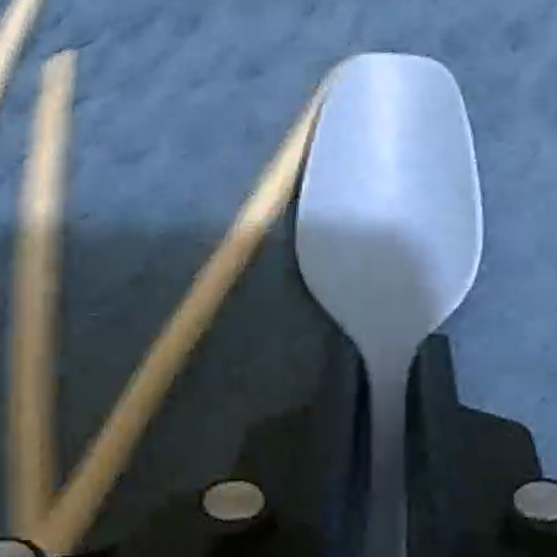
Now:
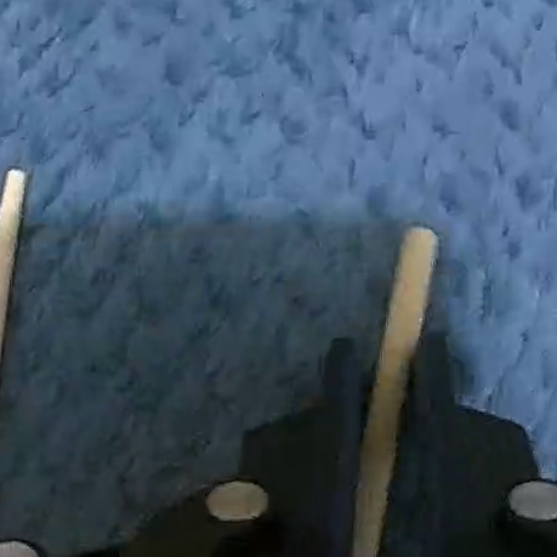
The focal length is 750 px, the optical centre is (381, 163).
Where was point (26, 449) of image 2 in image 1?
[85, 281]
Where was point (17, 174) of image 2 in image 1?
[63, 59]
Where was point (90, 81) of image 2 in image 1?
out of view
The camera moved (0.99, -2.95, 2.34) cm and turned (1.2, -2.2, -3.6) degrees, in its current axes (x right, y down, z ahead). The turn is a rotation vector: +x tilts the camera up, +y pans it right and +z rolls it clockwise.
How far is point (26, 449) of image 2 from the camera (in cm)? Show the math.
In image 1: (85, 281)
Lens distortion: too large to triangulate
Estimated depth ≈ 12.0 cm
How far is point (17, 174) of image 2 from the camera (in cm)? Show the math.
In image 1: (63, 59)
Lens distortion: too large to triangulate
Estimated depth ≈ 15.1 cm
